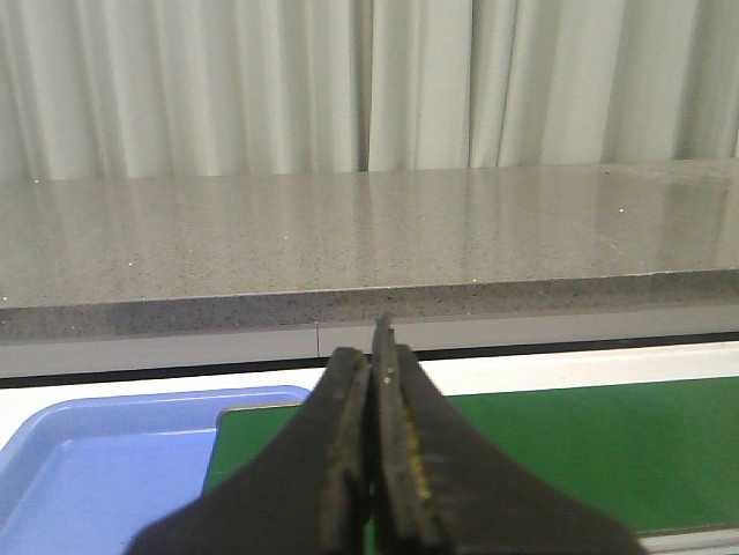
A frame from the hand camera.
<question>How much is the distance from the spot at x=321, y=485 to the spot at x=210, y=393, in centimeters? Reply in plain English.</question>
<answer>Just about 50.7 cm.</answer>
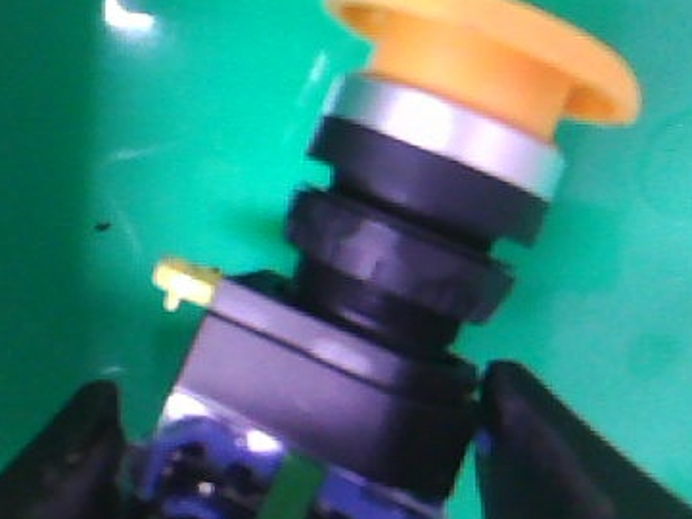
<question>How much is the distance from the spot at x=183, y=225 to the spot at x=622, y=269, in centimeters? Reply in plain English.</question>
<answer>Just about 6.4 cm.</answer>
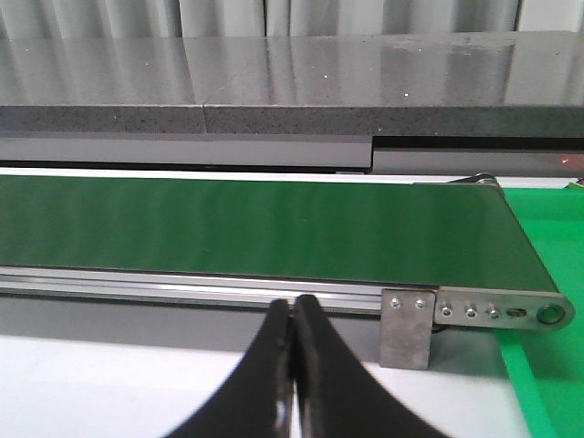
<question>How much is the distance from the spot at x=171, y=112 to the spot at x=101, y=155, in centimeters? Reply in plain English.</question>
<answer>Just about 13.8 cm.</answer>
